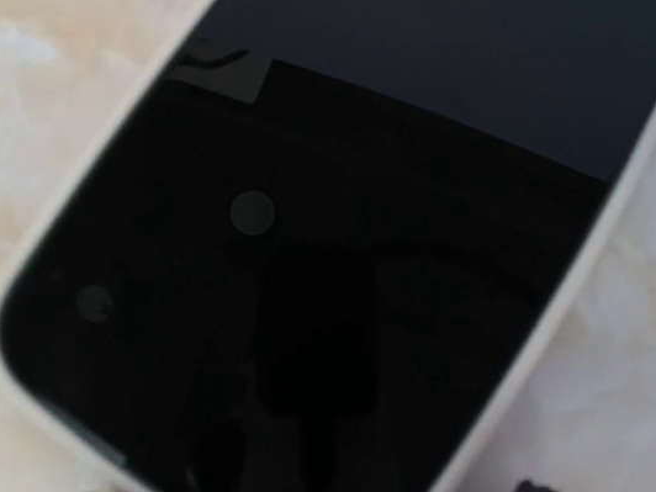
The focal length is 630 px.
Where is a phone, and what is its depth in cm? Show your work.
Pixel: (307, 270)
Endpoints: (180, 48), (571, 296)
Span in the image = √((571 − 180)² + (296 − 48)²) = 463 px
True span ≈ 8.0 cm
Distance = focal length × true span ÷ span in the image = 630 × 8.0 ÷ 463 = 10.9 cm
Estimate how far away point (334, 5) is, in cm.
10.3
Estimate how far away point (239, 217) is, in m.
0.102
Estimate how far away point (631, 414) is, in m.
0.098
